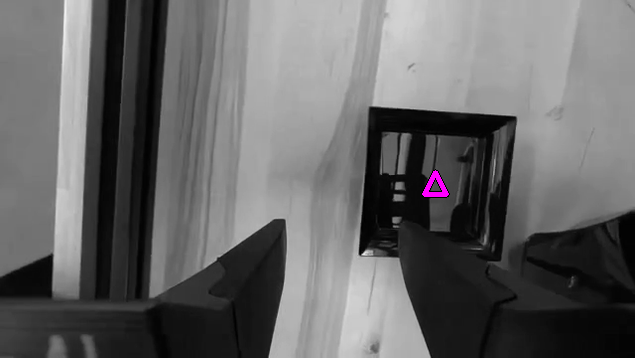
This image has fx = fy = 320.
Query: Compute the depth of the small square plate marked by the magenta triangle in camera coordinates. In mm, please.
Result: 145 millimetres.
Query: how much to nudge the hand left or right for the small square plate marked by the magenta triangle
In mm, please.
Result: 42 millimetres to the right.
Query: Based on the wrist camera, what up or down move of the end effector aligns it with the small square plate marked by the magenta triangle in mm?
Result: 5 millimetres up.
